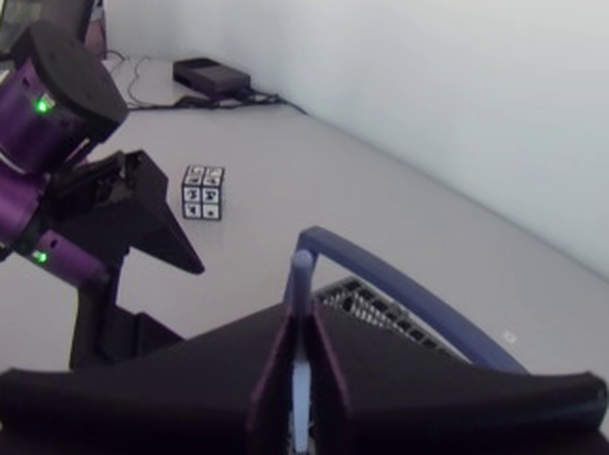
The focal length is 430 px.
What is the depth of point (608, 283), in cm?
60.2
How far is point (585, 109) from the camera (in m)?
0.583
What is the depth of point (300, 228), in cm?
65.8
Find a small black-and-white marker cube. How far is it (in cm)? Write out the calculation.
Position in the image: (203, 175)
Edges: (203, 165), (203, 218)
Size in the image = 218 − 165 = 53 px
Actual size ≈ 8.1 cm
Distance from the camera = focal length × actual size / size in the image = 430 × 8.1 / 53 = 65.7 cm
